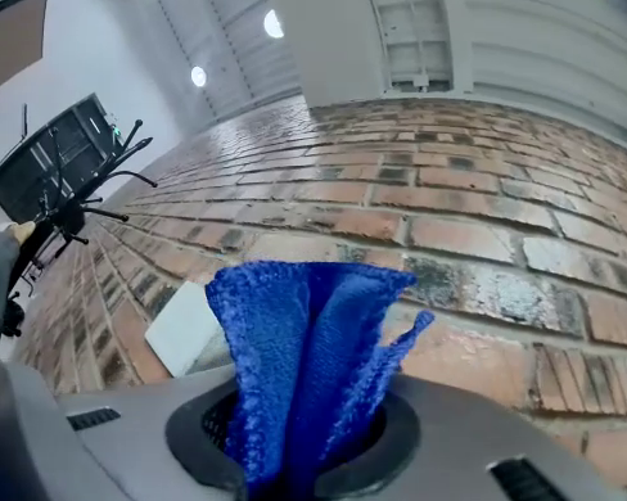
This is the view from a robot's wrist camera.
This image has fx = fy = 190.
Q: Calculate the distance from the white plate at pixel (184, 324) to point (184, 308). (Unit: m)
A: 0.021 meters.
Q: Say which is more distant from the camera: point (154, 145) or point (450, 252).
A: Point (154, 145).
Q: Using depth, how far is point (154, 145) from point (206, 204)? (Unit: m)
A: 5.135 meters.
